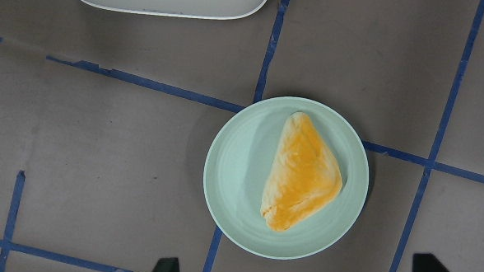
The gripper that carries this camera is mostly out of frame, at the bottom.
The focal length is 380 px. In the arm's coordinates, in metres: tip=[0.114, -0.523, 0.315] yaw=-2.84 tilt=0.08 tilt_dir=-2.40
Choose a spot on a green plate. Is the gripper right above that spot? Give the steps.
Green plate: pixel (240, 156)
Going straight down, the gripper lands at: (258, 157)
Gap right in the image ~ -0.022 m
Gap up in the image ~ 0.003 m
Image right, in the arm's axes = (cos(yaw), sin(yaw)) = (cos(-2.84), sin(-2.84)) = (-0.955, -0.297)
Image up, in the arm's axes = (-sin(yaw), cos(yaw)) = (0.297, -0.955)
Move = gap right * image right + gap up * image up = -0.022 * (-0.955, -0.297) + 0.003 * (0.297, -0.955) = (0.022, 0.004) m
Goal = tip + move = (0.114, -0.523) + (0.022, 0.004) = (0.136, -0.519) m
Distance to move = sqrt(0.022**2 + 0.004**2) = 0.022 m
Lined up (within 0.02 m)? 0.022 >= 0.02, so no
